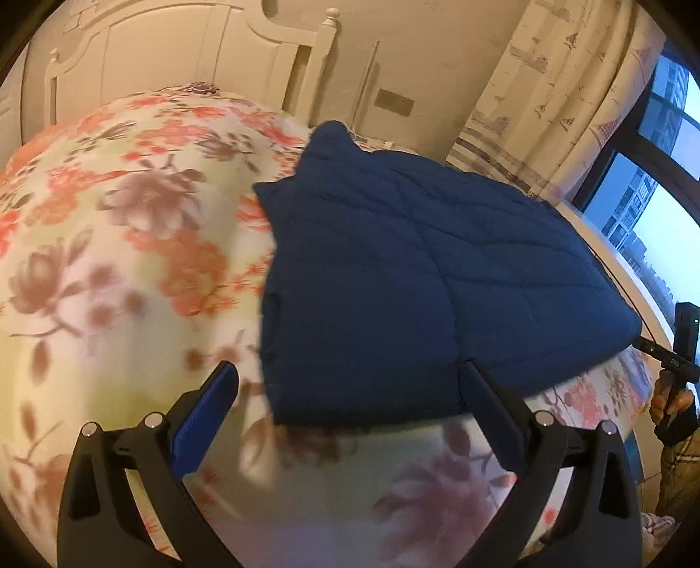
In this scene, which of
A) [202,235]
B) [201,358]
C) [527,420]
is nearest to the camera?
[527,420]

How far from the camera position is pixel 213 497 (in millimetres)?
77

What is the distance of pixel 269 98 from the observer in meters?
0.862

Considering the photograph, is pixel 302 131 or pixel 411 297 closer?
pixel 411 297

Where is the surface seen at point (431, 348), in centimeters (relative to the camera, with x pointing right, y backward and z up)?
(4.4, -13.7, -3.3)

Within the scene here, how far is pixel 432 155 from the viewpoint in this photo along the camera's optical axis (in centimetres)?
119.2

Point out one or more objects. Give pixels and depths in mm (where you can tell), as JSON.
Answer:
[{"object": "floral bedsheet", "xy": [110, 262]}, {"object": "dark blue quilted coat", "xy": [420, 280], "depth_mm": 164}, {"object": "window", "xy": [648, 188]}, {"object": "curtain", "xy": [560, 96]}]

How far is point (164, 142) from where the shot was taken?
0.174 meters

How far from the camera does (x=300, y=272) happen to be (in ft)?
0.494

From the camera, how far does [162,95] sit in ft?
0.843

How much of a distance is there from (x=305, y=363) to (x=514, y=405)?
90 mm

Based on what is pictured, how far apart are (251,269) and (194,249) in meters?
0.041

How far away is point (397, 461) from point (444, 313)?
8.9 centimetres

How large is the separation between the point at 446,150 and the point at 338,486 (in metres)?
1.429

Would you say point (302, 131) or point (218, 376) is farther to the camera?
point (302, 131)

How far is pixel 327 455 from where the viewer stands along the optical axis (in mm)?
108

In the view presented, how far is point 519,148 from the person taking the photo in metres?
0.746

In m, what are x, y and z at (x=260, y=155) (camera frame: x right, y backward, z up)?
(-0.103, -0.278, 0.155)
